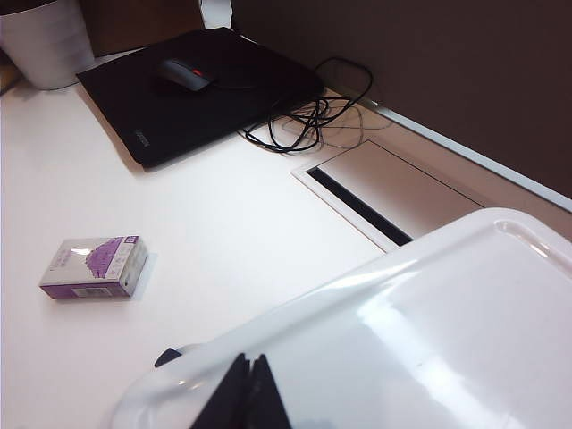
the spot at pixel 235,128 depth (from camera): 538 mm
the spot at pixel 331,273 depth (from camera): 352 mm
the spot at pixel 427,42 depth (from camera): 398 mm
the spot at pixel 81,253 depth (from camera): 369 mm
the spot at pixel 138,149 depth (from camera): 503 mm
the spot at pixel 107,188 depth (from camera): 490 mm
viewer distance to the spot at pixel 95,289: 351 mm
